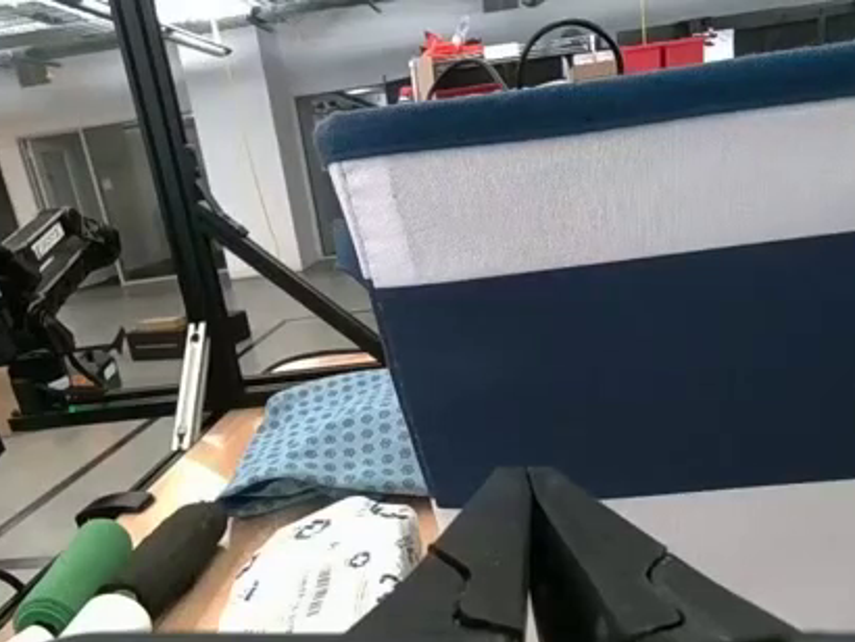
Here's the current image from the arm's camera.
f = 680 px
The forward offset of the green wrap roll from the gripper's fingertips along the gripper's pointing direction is 28.3 cm.
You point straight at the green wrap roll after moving 25.1 cm to the left and 21.1 cm down.
